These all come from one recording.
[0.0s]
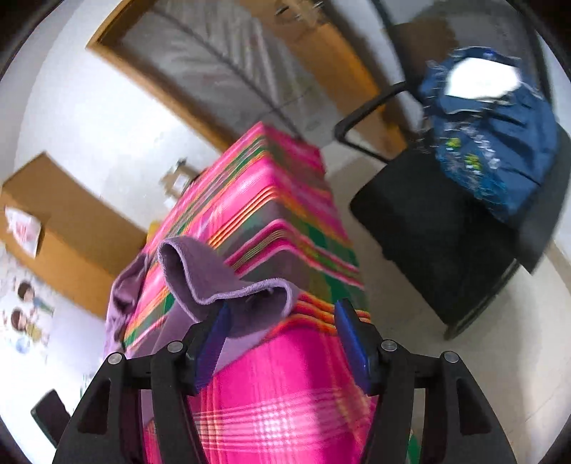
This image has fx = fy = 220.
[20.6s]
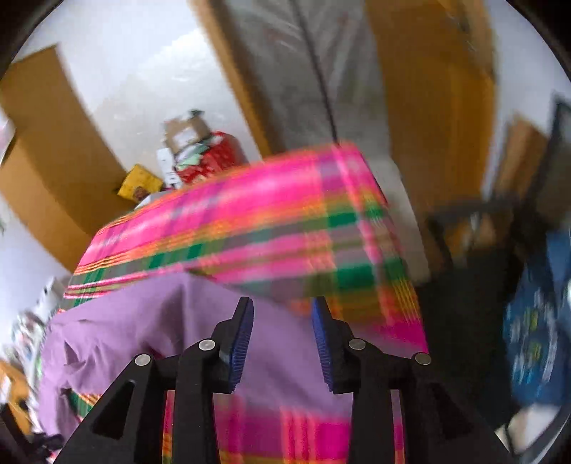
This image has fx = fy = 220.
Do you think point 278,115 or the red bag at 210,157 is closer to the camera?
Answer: The red bag at 210,157.
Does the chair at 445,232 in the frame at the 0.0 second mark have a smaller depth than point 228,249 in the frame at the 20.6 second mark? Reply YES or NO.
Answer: NO.
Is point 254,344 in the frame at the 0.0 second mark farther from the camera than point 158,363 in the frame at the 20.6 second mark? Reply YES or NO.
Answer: YES.
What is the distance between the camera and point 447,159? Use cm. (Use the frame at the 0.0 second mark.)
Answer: ~34.4 centimeters.
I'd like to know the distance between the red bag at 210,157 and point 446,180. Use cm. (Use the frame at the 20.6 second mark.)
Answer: ~98.9 centimeters.
